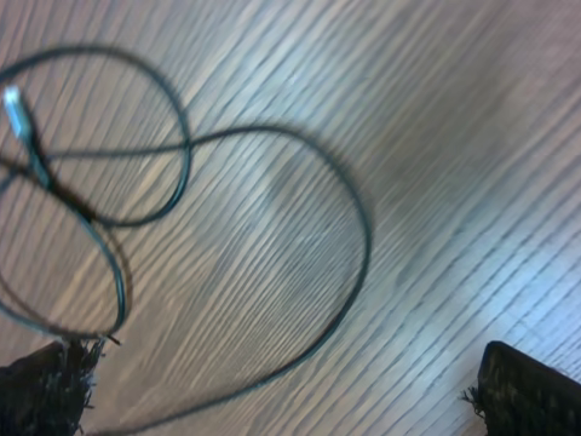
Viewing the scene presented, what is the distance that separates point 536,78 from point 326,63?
0.109 m

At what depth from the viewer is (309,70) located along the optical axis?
0.708 ft

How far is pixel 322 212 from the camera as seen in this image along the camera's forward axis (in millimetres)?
236

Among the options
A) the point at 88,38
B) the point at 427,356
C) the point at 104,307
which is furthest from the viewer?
the point at 104,307

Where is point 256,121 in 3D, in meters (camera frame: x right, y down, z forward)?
(-0.020, -0.056, 0.227)

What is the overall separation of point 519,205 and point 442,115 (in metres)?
0.067

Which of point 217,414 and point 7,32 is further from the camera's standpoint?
point 217,414

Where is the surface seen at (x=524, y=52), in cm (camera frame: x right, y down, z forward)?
(11.9, -8.4, 19.8)

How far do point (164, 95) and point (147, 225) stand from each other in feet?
0.273

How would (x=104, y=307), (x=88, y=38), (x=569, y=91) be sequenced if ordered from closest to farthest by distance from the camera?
(x=569, y=91), (x=88, y=38), (x=104, y=307)

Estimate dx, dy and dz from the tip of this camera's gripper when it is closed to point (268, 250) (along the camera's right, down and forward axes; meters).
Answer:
(-0.014, -0.014, 0.152)

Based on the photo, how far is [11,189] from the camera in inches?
10.34

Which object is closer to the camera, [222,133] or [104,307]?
[222,133]

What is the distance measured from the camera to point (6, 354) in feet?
0.989

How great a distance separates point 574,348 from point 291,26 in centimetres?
25.1

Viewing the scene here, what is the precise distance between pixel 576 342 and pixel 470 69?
0.173 m

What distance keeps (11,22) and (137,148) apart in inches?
4.11

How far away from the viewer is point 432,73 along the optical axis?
0.207m

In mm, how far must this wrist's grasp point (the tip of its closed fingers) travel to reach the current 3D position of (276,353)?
180

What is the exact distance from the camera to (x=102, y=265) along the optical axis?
26.8 centimetres

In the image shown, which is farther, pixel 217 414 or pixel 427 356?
pixel 217 414

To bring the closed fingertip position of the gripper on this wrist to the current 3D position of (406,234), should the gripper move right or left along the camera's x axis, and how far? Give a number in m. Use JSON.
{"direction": "right", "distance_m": 0.068}

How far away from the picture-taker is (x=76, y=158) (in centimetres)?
25.0

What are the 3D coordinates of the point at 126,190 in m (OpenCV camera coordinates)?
(-0.105, -0.017, 0.250)

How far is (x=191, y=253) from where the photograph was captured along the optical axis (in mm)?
255

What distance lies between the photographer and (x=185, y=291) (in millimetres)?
263

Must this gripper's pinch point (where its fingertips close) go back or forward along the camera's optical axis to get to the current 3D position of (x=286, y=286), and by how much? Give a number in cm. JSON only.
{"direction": "forward", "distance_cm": 15.7}
